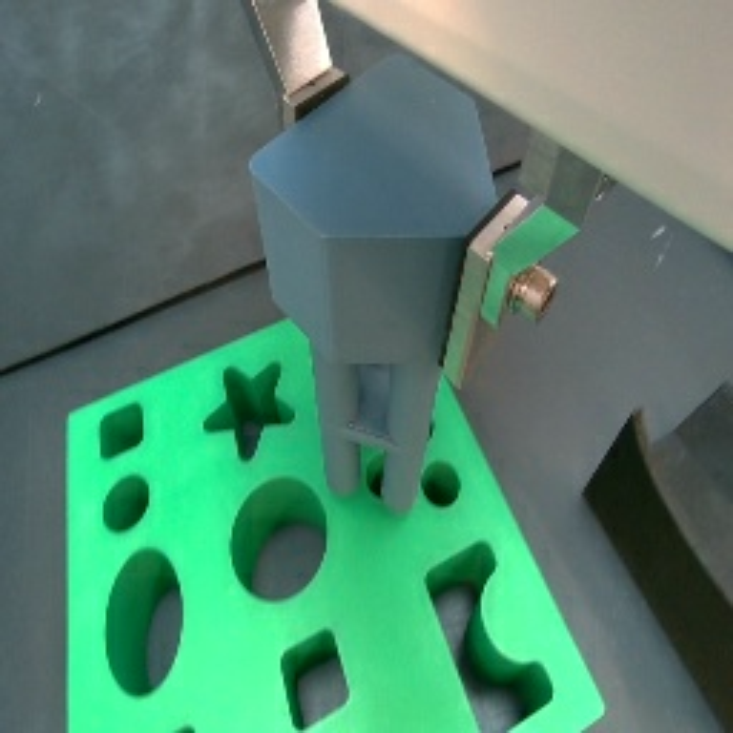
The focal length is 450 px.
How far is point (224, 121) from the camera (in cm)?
36.9
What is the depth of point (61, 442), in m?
0.33
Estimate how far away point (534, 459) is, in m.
0.31
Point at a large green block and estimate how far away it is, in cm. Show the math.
Location: (164, 493)
Opposite edges: (70, 528), (516, 528)
Span in the image = 516 − 70 = 446 px
Actual span ≈ 24.1 cm
Distance = focal length × actual span ÷ span in the image = 450 × 24.1 ÷ 446 = 24.3 cm
